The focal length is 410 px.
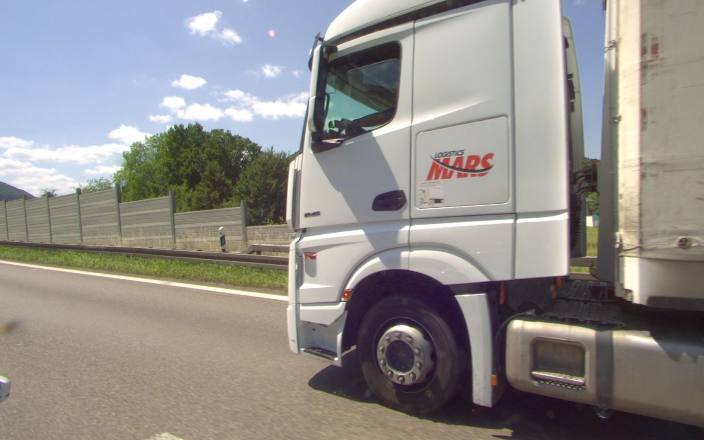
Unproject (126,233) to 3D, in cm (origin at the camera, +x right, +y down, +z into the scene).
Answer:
(-970, 55, 1805)

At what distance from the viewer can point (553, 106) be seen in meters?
2.66

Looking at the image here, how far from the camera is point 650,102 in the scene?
2766 mm

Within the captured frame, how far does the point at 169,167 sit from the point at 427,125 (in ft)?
214

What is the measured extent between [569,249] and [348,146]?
190cm

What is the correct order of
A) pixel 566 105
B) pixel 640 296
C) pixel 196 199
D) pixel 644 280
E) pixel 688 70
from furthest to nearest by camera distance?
pixel 196 199
pixel 640 296
pixel 644 280
pixel 566 105
pixel 688 70

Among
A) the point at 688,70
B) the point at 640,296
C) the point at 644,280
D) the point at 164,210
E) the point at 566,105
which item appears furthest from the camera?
the point at 164,210

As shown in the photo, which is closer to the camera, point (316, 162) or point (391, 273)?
point (391, 273)

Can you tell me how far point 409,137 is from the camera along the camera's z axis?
3201mm

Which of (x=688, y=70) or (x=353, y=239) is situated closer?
(x=688, y=70)

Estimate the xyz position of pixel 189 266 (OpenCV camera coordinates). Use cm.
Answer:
(-450, 126, 1157)

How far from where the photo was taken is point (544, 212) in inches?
105

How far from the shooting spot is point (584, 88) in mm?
2546

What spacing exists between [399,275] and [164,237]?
1532 cm

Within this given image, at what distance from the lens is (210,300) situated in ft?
27.3

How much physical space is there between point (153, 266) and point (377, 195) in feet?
37.0

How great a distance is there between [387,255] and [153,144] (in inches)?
3167

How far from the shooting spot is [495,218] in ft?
9.40

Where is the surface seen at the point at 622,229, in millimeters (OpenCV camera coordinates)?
(2373, 82, 3469)

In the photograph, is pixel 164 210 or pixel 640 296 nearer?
pixel 640 296

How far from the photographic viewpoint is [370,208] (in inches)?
134

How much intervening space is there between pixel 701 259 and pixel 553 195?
0.85 metres

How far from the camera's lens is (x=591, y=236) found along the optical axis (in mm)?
2508
